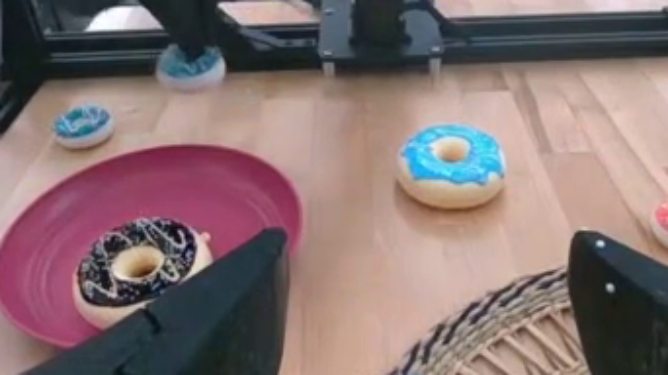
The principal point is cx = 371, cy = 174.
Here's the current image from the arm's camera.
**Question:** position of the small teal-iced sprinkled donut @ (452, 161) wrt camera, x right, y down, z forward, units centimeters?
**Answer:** (6.4, -0.5, 48.8)

